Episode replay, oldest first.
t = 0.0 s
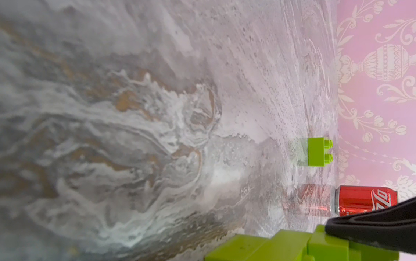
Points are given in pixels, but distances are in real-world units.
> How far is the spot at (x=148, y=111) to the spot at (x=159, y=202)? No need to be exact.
About 3 cm.
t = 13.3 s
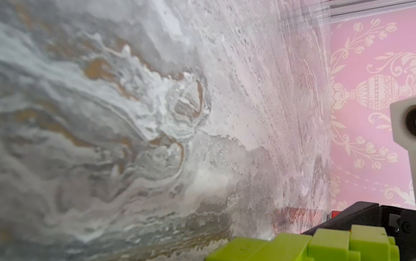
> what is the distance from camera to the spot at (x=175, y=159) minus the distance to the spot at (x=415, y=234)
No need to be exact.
About -4 cm.
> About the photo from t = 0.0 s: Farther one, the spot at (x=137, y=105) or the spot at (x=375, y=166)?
The spot at (x=375, y=166).
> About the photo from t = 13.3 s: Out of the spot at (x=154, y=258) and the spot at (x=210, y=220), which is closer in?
The spot at (x=154, y=258).
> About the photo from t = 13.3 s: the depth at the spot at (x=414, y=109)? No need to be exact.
About 13 cm.
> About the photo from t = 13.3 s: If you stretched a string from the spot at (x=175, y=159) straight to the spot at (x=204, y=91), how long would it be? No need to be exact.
About 3 cm.
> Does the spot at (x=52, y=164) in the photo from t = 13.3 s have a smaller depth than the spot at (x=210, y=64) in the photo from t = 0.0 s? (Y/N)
Y.
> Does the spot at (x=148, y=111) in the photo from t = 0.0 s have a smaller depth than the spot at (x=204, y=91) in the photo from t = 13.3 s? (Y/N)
Y.
